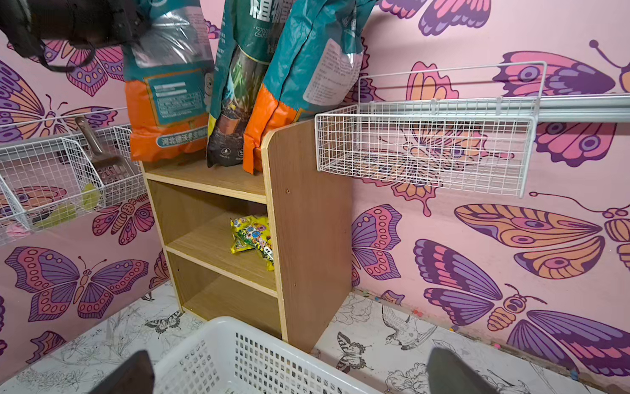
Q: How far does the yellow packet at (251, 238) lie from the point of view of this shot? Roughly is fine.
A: 516 millimetres.
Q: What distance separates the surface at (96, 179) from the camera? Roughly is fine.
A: 523 millimetres.
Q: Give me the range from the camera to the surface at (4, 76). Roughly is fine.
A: 485 millimetres.
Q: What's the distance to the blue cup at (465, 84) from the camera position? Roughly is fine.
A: Not in frame.
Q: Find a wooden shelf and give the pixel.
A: (310, 227)
